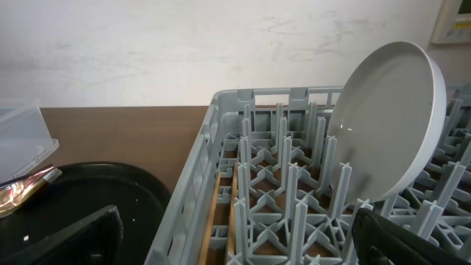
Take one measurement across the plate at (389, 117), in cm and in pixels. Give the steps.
Actual size: about 17.8 cm
Opposite edges: (347, 202), (423, 50)
Size in pixels = sqrt((423 - 347)^2 + (202 - 50)^2) = 170 px
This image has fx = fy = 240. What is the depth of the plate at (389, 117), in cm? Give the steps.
Distance from the camera = focal length * actual size / size in pixels = 240 * 17.8 / 170 = 25.1 cm
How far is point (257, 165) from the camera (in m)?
0.370
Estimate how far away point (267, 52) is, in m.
0.568
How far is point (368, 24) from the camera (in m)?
0.515
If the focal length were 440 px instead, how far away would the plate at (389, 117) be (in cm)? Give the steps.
Distance from the camera = focal length * actual size / size in pixels = 440 * 17.8 / 170 = 46.1 cm
